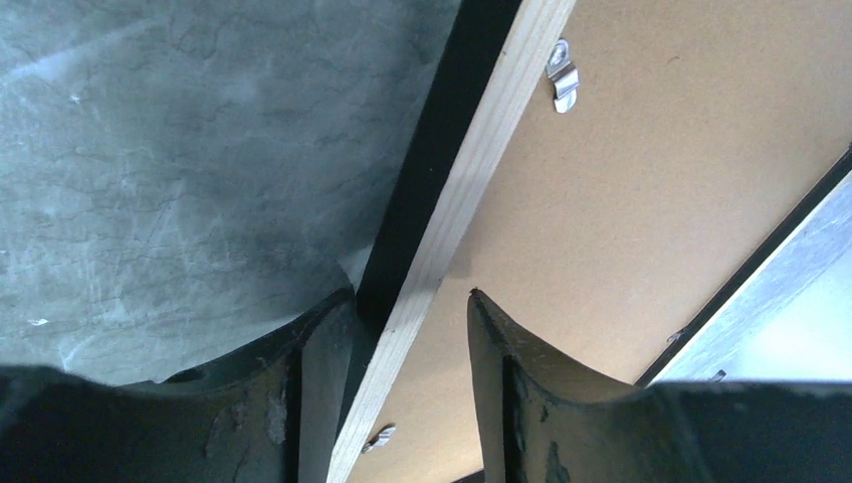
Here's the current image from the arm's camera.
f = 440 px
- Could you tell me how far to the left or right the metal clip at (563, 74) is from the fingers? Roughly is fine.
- 2 in to the right.
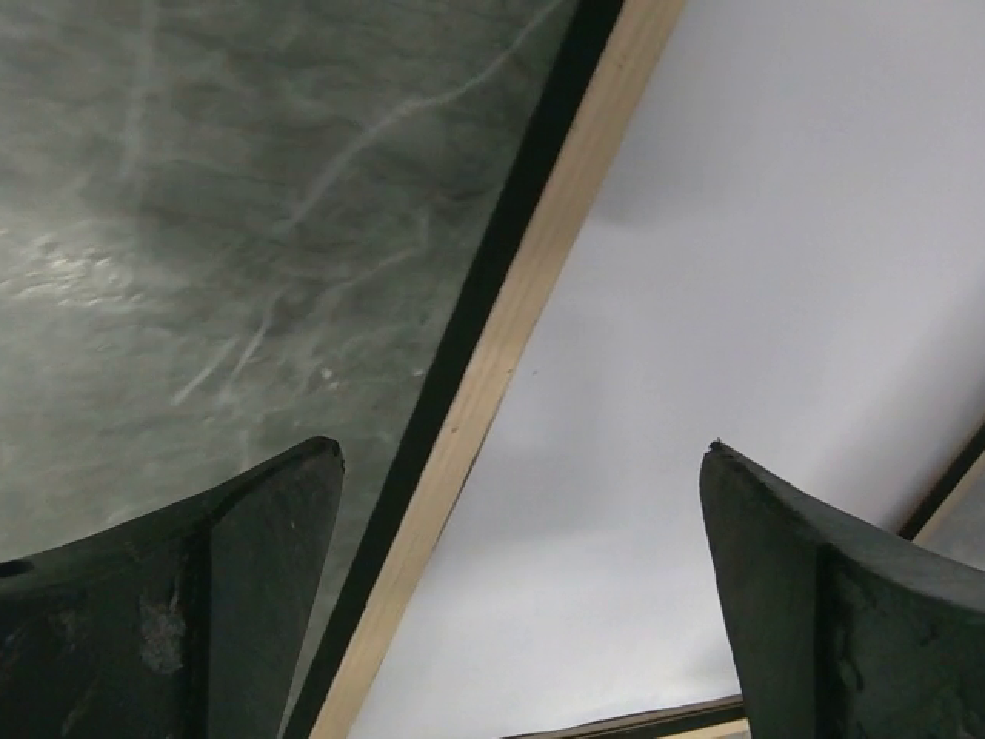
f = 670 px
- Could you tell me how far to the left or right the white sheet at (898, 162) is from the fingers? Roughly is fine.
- 5 in to the right.
